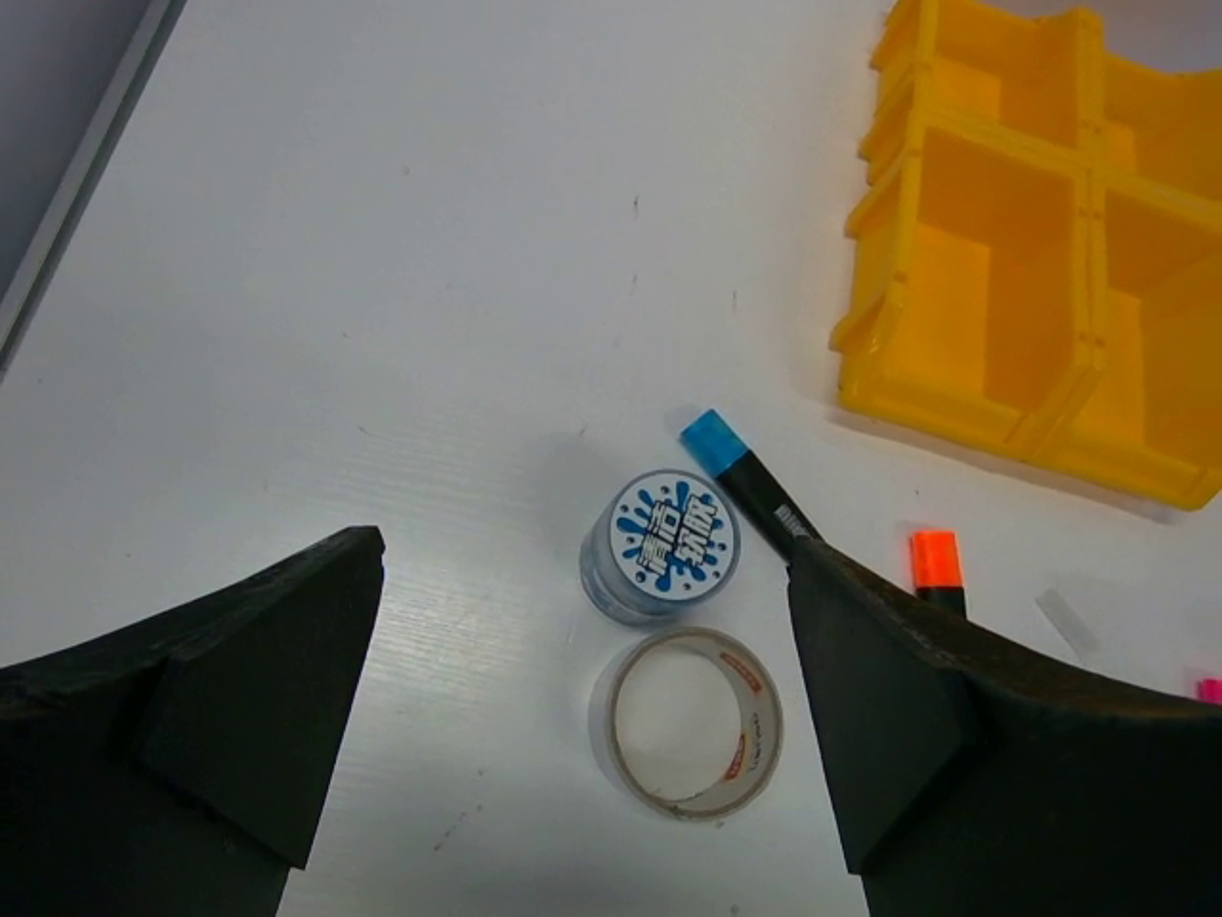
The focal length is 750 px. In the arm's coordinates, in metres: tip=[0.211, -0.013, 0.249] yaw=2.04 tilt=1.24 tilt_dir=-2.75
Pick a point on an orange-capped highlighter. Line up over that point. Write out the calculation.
Orange-capped highlighter: pixel (936, 549)
Going straight down, the gripper lands at: (497, 662)
Error right in the image ≈ 0.242 m
Error up in the image ≈ 0.066 m
Image right, in the arm's axes = (cos(yaw), sin(yaw)) = (cos(2.04), sin(2.04)) = (-0.452, 0.892)
Image up, in the arm's axes = (-sin(yaw), cos(yaw)) = (-0.892, -0.452)
Move = error right × image right + error up × image up = 0.242 × (-0.452, 0.892) + 0.066 × (-0.892, -0.452) = (-0.168, 0.186) m
New position = tip + move = (0.211, -0.013) + (-0.168, 0.186) = (0.043, 0.173) m
Distance to move = √((-0.168)² + 0.186²) = 0.251 m
Lined up before the move (within 0.02 m)? 0.251 ≥ 0.02, so no
